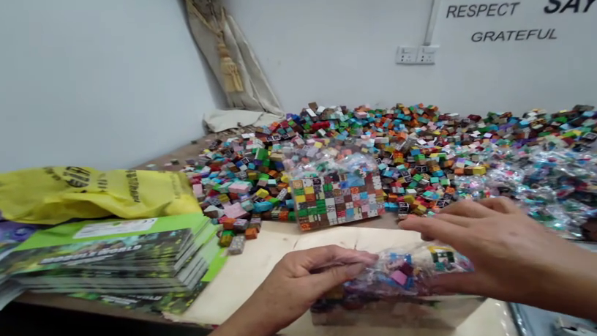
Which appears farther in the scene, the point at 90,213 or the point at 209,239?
the point at 90,213

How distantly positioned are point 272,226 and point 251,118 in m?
0.969

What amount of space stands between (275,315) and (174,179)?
1.809 feet

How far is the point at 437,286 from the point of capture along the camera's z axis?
6.75 inches

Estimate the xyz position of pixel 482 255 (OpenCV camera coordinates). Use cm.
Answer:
(12.9, 8.1, 13.6)

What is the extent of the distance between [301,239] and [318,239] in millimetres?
37

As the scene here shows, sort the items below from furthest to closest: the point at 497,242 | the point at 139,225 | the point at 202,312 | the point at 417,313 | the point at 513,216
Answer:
the point at 139,225 > the point at 202,312 > the point at 417,313 > the point at 513,216 > the point at 497,242

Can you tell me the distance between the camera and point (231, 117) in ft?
4.261

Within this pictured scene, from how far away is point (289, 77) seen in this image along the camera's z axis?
125.5cm

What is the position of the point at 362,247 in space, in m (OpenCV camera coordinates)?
(0.132, 0.216, 0.447)

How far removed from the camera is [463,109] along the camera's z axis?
1026 mm

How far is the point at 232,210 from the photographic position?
554 millimetres

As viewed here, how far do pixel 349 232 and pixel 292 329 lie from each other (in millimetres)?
240

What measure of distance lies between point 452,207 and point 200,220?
45.0cm

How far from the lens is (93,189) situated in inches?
19.82

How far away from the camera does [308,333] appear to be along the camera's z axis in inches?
11.85

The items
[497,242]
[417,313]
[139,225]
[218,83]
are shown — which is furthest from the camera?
[218,83]

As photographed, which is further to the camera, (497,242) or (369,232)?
(369,232)

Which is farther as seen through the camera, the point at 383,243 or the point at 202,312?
the point at 383,243

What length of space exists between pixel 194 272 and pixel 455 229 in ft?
1.410

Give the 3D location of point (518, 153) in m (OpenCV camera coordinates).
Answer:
(0.506, -0.047, 0.455)

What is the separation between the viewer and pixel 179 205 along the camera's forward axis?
1.784ft

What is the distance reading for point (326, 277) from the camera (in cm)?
20.2
